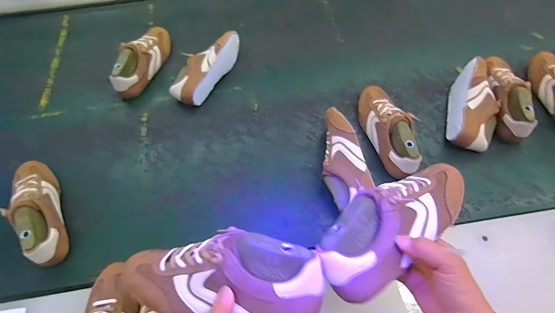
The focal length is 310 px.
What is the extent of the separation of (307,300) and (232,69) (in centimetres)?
65.1

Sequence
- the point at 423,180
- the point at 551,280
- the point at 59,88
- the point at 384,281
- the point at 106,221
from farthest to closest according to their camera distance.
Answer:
the point at 59,88 > the point at 106,221 > the point at 551,280 > the point at 423,180 > the point at 384,281

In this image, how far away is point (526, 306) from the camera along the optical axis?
1.707 ft

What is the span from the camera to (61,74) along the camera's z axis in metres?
0.843

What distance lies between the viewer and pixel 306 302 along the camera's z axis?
33.7cm

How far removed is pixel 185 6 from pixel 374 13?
0.579m

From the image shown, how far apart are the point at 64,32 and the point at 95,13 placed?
0.110 meters

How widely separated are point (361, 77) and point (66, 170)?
74.8 cm

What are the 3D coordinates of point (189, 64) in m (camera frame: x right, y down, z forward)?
(-0.218, -0.229, 0.776)

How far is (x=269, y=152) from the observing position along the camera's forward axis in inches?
28.02

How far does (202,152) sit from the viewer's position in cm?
70.9

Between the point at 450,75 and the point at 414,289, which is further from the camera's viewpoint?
the point at 450,75

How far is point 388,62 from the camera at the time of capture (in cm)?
85.3

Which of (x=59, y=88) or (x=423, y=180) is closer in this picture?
(x=423, y=180)

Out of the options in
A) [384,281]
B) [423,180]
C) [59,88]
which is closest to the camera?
[384,281]

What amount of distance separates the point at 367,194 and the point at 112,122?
2.139 ft

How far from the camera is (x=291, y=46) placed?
2.893 feet

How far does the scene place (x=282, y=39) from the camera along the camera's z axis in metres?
0.895

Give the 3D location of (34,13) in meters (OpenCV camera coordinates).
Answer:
(-0.760, -0.448, 0.964)

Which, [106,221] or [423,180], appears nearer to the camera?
[423,180]

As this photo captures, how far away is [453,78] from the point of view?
32.03 inches

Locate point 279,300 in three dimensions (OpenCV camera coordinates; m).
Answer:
(0.002, 0.151, 0.332)

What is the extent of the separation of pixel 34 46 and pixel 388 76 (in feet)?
3.294
